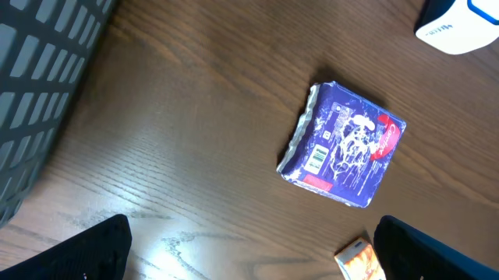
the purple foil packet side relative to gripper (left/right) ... right
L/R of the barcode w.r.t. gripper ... right
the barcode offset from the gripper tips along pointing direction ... 0.185 meters
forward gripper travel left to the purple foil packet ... 0.203 meters
